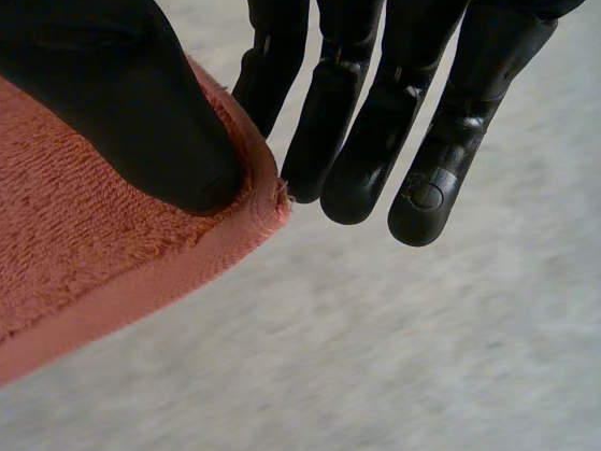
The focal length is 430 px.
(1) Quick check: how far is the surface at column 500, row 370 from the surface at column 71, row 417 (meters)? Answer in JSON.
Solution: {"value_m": 0.595}
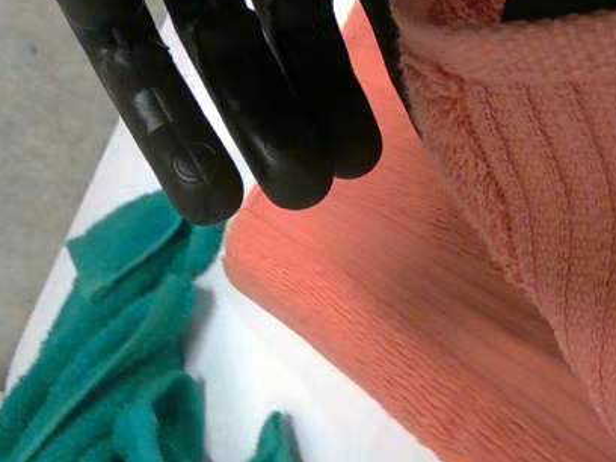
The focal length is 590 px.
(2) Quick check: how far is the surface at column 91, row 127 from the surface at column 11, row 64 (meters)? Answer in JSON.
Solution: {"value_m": 0.095}
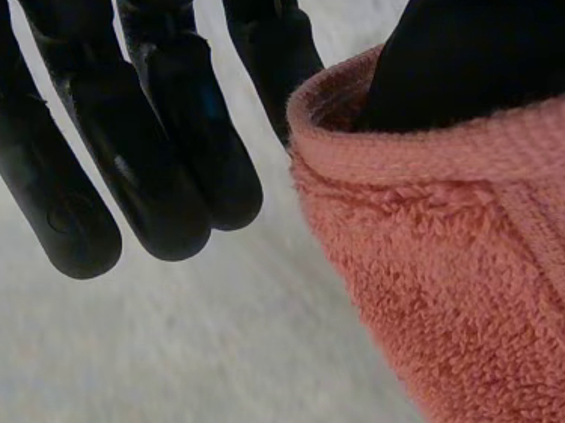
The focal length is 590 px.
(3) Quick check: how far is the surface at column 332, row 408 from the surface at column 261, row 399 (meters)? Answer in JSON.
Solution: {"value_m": 0.084}
